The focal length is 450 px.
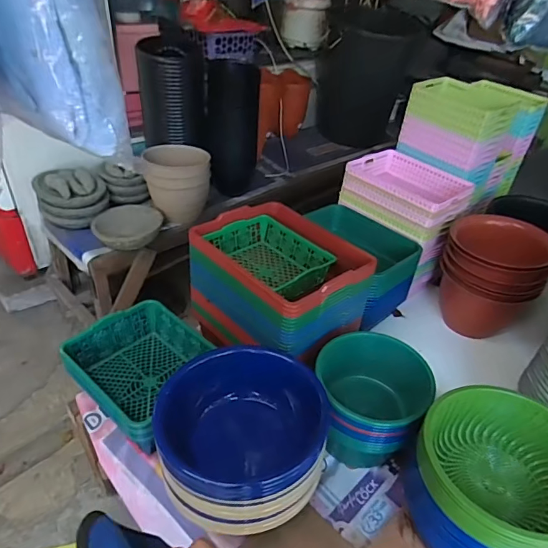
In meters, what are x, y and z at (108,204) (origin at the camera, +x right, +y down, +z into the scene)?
(-0.587, -0.242, 1.653)

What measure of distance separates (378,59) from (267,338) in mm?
1715

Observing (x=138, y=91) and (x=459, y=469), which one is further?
(x=138, y=91)

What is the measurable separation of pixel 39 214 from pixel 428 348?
1456mm

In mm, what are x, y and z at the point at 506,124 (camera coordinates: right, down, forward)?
(691, -440, 1358)

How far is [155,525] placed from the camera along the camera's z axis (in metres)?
0.955

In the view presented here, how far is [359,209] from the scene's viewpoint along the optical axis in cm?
143.5

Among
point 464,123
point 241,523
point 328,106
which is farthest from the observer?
point 328,106

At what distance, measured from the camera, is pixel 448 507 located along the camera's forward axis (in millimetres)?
732

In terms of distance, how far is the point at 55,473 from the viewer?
4.574 ft

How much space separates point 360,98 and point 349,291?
1.612 m

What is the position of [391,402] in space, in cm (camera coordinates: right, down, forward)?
(27.5, 30.1, 103.2)

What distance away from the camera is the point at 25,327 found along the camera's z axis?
5.804 feet

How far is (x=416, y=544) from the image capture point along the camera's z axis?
0.886 meters

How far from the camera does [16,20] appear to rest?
0.239 meters

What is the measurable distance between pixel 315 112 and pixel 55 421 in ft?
6.235

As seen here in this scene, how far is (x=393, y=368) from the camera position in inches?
40.12

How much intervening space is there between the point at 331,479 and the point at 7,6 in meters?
1.003

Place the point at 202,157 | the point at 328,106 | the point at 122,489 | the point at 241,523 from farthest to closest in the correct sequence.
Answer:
the point at 328,106 → the point at 202,157 → the point at 122,489 → the point at 241,523

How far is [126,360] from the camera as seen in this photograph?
116.8cm

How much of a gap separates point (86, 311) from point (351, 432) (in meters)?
1.181

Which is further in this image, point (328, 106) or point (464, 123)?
point (328, 106)

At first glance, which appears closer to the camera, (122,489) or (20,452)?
(122,489)
